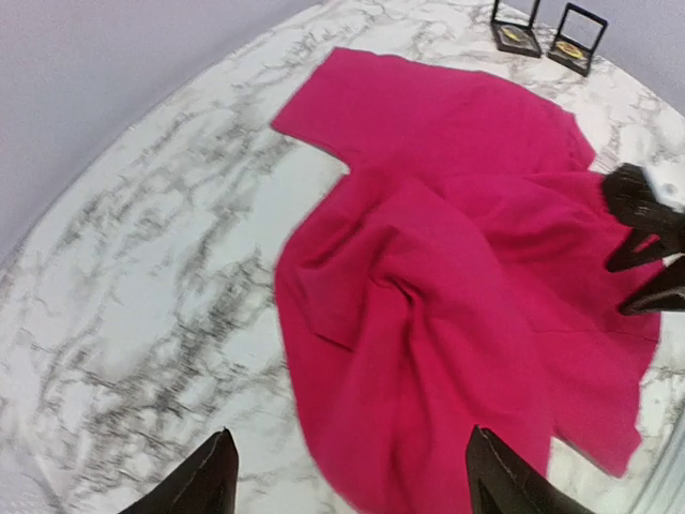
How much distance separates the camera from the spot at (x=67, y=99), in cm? ~31.4cm.
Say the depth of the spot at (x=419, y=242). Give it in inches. ~9.7in.
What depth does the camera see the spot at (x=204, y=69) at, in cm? ~43.2cm.
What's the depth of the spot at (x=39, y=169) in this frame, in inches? ~13.2in.
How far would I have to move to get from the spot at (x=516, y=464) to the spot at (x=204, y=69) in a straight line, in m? ~0.543m.
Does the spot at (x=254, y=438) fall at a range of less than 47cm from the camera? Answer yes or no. Yes.
